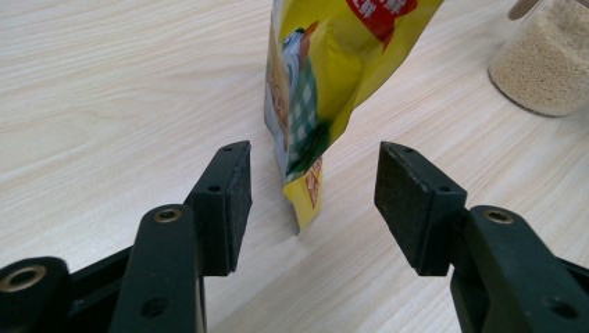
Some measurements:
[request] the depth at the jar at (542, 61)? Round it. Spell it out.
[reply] twenty-two centimetres
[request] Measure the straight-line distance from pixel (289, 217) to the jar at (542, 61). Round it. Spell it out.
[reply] twenty-two centimetres
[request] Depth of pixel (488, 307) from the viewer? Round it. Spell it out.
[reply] six centimetres
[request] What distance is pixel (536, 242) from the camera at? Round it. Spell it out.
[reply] six centimetres
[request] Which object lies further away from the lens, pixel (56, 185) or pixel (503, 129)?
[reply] pixel (503, 129)
